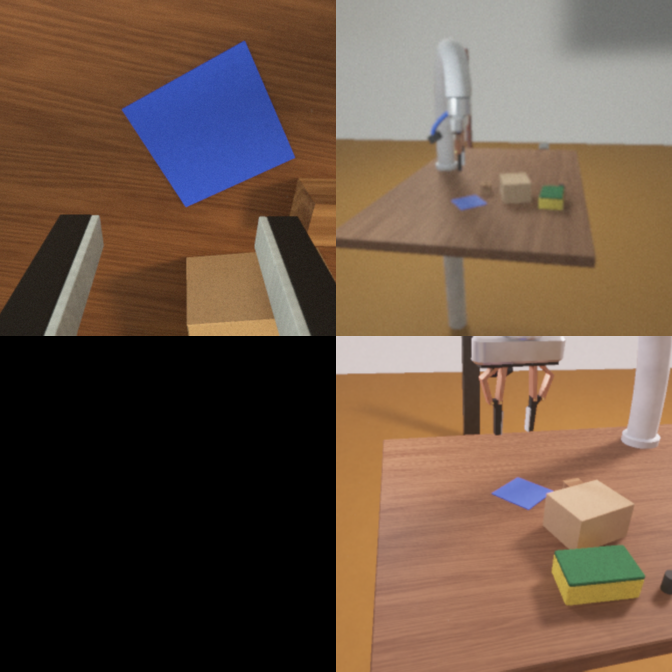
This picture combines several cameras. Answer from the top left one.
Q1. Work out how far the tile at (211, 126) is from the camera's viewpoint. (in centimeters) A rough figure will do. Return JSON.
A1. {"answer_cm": 21}

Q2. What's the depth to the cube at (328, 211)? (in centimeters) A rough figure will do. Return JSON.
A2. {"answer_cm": 20}

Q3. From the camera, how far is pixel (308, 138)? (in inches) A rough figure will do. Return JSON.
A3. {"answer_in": 8}

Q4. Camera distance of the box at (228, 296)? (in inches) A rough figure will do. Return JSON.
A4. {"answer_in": 9}

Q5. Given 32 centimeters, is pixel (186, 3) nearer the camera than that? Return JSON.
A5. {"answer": true}

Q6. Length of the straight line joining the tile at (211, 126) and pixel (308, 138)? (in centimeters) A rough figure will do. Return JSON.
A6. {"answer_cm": 7}

